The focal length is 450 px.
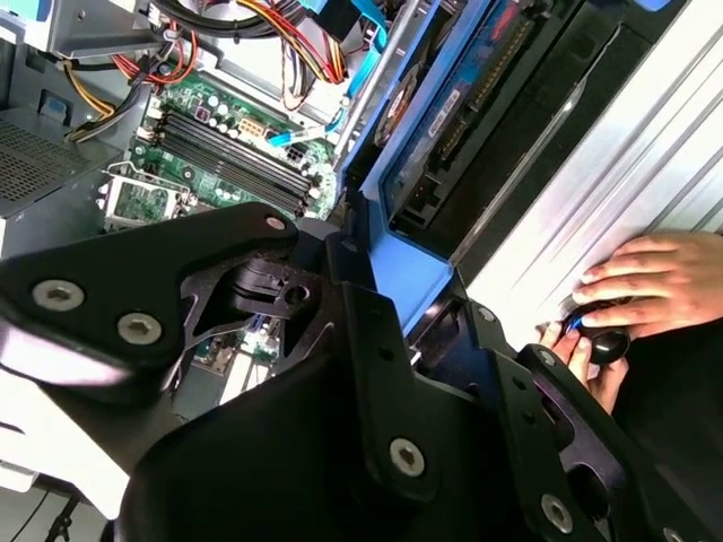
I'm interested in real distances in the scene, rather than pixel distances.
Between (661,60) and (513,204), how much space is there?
0.247 m

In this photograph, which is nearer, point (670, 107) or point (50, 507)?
point (670, 107)

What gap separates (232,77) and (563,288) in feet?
1.240

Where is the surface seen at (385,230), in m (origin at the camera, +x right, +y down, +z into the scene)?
(0.008, -0.011, 0.133)

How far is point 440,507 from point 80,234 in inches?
16.12

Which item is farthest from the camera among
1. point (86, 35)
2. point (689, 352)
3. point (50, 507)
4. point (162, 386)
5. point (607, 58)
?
point (50, 507)

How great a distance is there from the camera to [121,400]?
6.4cm

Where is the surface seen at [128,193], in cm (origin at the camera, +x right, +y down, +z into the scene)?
(-20.8, -6.8, 40.0)

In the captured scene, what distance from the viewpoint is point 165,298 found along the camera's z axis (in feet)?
0.240

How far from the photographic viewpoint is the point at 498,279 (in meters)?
0.462

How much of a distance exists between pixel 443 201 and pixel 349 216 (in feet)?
0.101

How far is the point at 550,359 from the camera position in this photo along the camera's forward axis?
4.68 inches

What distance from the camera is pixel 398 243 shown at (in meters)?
0.131

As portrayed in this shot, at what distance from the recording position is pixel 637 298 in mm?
424

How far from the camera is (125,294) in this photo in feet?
0.230

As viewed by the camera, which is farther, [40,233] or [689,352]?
[689,352]

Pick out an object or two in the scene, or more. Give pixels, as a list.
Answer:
- disk (445,112)

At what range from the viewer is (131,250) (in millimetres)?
79
